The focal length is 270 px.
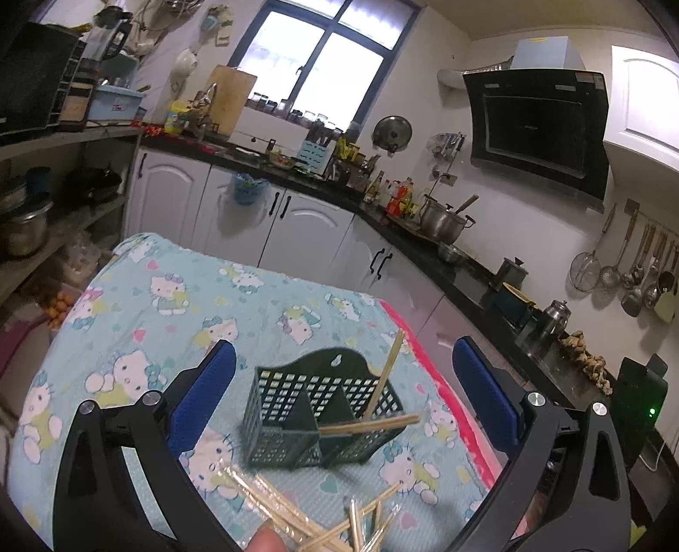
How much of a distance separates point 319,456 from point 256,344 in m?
0.236

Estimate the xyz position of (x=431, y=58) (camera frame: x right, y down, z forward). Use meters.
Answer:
(0.761, -1.795, 1.557)

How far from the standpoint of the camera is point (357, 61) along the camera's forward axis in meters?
1.567

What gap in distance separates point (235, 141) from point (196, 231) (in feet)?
2.428

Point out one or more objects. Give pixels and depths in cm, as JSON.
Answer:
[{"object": "dark green perforated utensil basket", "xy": [297, 411], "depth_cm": 28.3}, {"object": "light blue cartoon-cat cloth", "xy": [167, 307], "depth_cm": 41.2}]

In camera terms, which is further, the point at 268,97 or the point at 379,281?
the point at 268,97

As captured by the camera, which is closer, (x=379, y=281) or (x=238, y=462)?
(x=238, y=462)

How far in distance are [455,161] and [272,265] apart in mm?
1397

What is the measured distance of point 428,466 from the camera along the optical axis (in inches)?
13.38

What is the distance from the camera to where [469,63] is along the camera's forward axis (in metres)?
1.531

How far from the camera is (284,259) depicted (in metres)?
1.491

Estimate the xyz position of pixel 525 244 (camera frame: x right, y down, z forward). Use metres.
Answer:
(0.897, -0.146, 1.055)

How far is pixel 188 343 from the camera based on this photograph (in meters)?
0.373

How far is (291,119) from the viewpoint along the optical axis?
5.356ft

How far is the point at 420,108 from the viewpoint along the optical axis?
68.72 inches

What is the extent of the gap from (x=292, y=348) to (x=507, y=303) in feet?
2.104

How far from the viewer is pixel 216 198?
3.960 feet

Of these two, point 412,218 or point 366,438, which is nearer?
point 366,438
